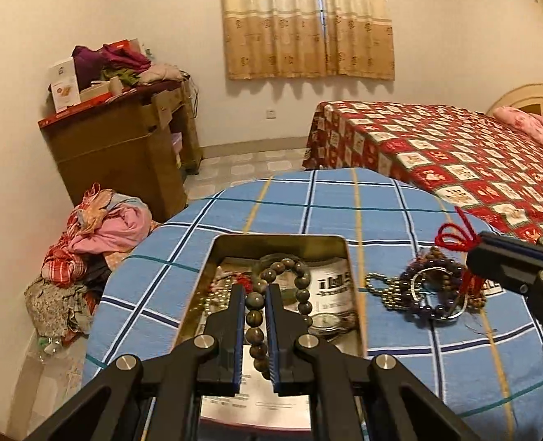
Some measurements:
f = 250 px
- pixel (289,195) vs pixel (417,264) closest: Pixel (417,264).
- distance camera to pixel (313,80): 1951 mm.
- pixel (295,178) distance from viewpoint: 465 mm.
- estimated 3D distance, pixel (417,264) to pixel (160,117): 1119 mm.
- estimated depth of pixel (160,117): 997 mm.
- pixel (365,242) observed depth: 319 mm.
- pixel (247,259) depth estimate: 303 mm.
